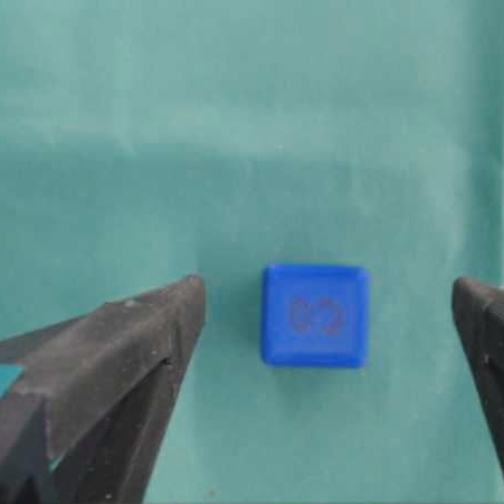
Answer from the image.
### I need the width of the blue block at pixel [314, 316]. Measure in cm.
Looks like 3.9 cm.

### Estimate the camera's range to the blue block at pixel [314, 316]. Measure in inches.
The blue block at pixel [314, 316] sits about 10.2 in away.

